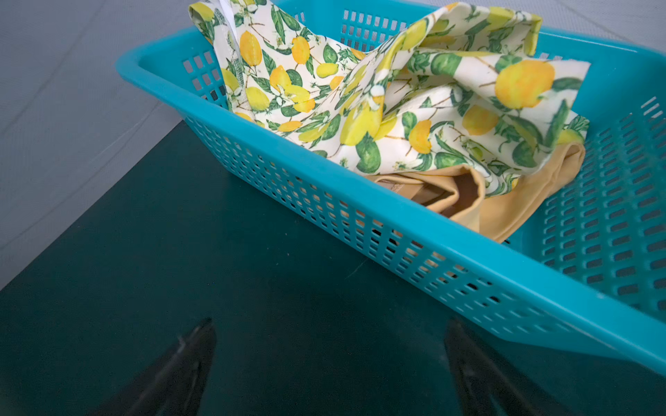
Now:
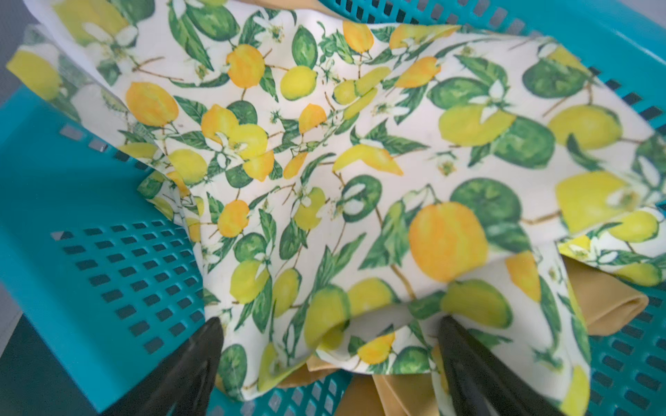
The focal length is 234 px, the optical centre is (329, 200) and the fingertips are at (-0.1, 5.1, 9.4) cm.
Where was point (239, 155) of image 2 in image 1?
[291, 100]
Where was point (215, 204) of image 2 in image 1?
[273, 124]
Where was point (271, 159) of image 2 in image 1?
[312, 103]
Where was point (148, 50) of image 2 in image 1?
[258, 18]
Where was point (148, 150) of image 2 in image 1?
[234, 83]
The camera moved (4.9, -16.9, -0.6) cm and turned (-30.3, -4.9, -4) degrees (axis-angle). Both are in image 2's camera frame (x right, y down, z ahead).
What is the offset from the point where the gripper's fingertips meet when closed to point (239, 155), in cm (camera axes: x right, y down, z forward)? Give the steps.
In image 1: (291, 100)
Lens distortion: small
With the camera's turn undone = (291, 100) rotated by (30.3, 4.9, 4) degrees = (314, -116)
Shift in y = -116 - 155 = -271 px
Pixels from centre = -116 - 200 = -316 px
Depth = (focal length * move down - pixels from centre * move ahead) / shift = (234 * (-16.9) - (-316) * (-0.6)) / (-271) = (-3954.6 - 189.6) / (-271) = -4144.2 / (-271) = 15.3 cm
Right of the camera = (x - centre x) * depth / focal length = (239 - 329) * 15.3 / 234 = -5.9 cm
Down from the camera = (y - centre y) * depth / focal length = (155 - 200) * 15.3 / 234 = -2.9 cm
Offset = (right, down, depth) - fingertips = (-5.9, -2.9, 15.3) - (-0.1, 5.1, 9.4) = (-5.8, -8.0, 5.9) cm
If I closed now, would that point be between the fingertips? no
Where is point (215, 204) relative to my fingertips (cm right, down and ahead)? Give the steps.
In image 1: (273, 124)
Lens distortion: small
With the camera's turn undone = (273, 124) rotated by (30.3, 4.9, 4) degrees = (288, -64)
Shift in y = -64 - 204 = -268 px
Pixels from centre = -64 - 200 = -264 px
Depth = (focal length * move down - pixels from centre * move ahead) / shift = (234 * (-16.9) - (-264) * (-0.6)) / (-268) = (-3954.6 - 158.4) / (-268) = -4113 / (-268) = 15.3 cm
Right of the camera = (x - centre x) * depth / focal length = (215 - 329) * 15.3 / 234 = -7.5 cm
Down from the camera = (y - centre y) * depth / focal length = (204 - 200) * 15.3 / 234 = 0.3 cm
Offset = (right, down, depth) - fingertips = (-7.5, 0.3, 15.3) - (-0.1, 5.1, 9.4) = (-7.4, -4.8, 5.9) cm
If I closed now, would that point be between the fingertips? no
